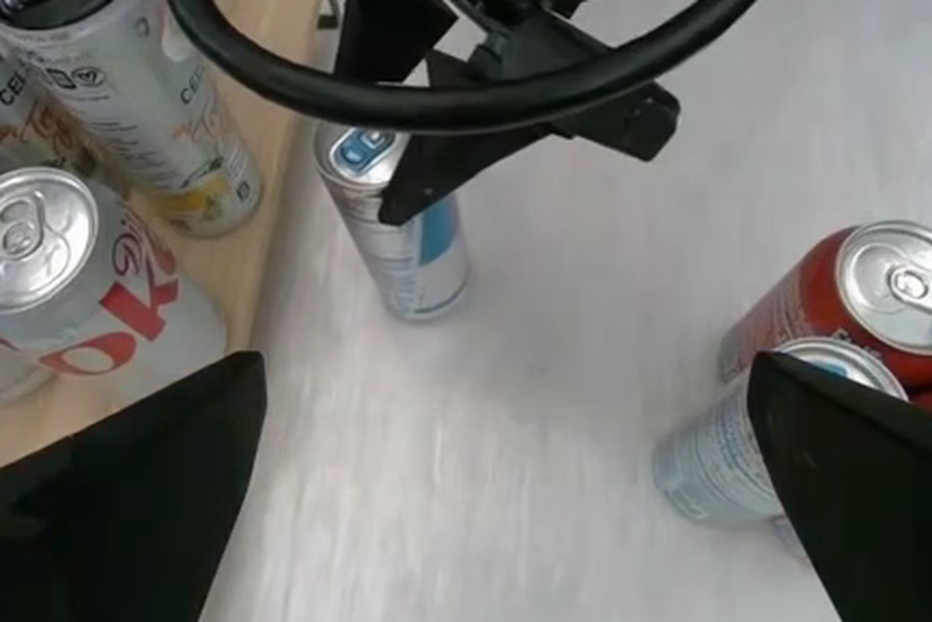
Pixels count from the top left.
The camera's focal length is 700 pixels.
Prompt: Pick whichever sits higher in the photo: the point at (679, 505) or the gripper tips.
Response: In the photo, the gripper tips appear higher than the point at (679, 505).

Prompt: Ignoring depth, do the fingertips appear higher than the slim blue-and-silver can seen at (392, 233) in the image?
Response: No.

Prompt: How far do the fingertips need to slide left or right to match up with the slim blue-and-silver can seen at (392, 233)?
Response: Lining my fingers up with the slim blue-and-silver can seen at (392, 233) takes a sideways move of 2.9 cm left.

